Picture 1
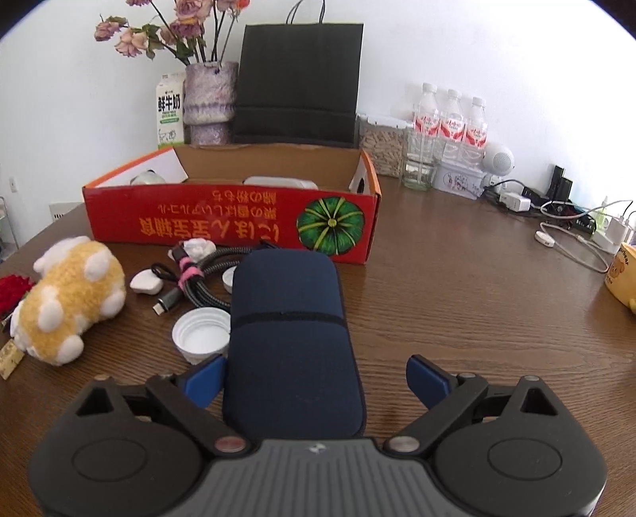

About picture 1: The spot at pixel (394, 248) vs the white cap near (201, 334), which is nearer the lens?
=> The white cap near (201, 334)
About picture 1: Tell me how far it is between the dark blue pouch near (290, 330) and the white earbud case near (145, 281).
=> About 5.8 inches
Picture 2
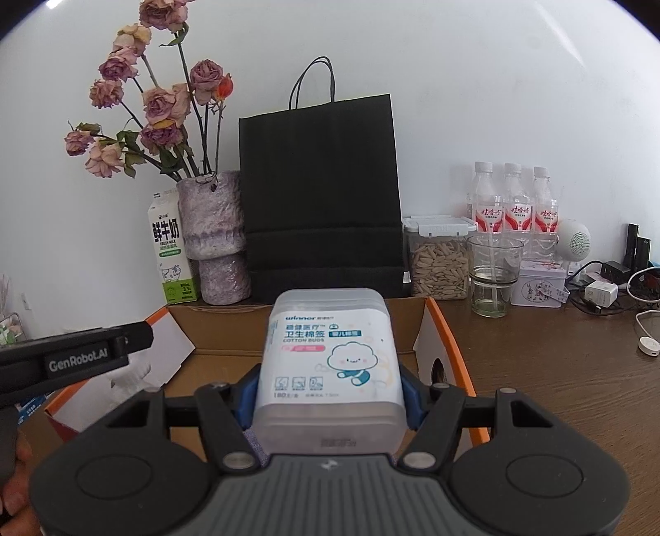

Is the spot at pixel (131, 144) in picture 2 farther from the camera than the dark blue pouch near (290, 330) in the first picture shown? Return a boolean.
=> True
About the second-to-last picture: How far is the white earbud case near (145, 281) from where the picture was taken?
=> About 8.6 inches
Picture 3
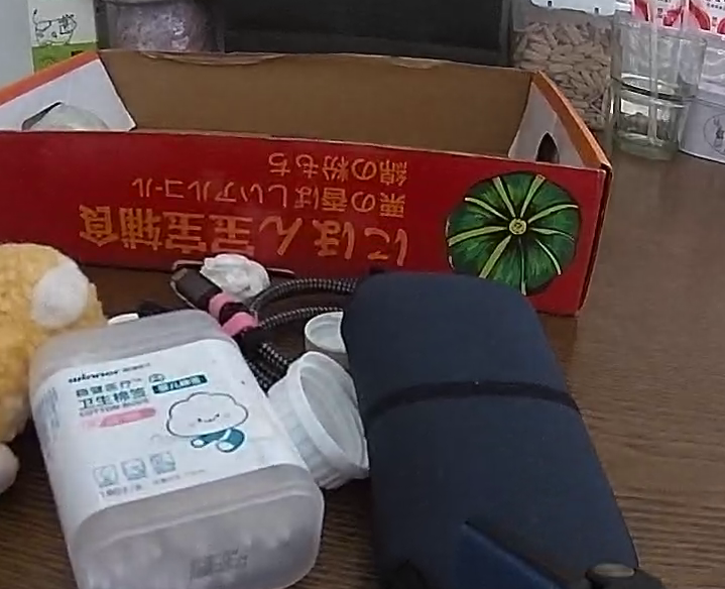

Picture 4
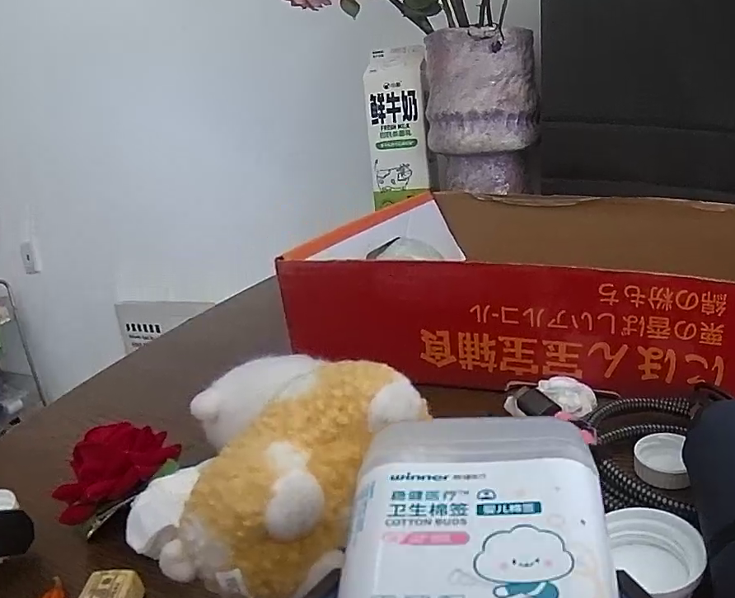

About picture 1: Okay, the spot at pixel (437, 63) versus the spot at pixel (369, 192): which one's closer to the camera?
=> The spot at pixel (369, 192)
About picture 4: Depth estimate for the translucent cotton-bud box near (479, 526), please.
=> About 4.4 inches
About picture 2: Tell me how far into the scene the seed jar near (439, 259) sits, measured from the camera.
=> About 18.1 inches
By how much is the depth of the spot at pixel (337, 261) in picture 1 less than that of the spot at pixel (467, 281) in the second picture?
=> 7.2 inches
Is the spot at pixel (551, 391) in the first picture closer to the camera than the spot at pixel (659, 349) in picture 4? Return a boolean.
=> True
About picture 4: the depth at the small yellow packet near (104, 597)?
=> About 7.5 inches
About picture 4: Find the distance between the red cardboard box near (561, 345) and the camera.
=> About 11.4 inches
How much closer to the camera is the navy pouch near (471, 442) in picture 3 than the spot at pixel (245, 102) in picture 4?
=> 30.9 inches
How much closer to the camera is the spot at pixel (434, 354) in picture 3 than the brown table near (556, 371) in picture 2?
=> 1.6 inches
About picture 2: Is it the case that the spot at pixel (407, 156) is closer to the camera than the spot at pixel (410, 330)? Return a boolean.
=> False
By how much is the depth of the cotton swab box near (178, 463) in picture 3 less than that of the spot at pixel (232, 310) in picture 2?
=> 7.2 inches
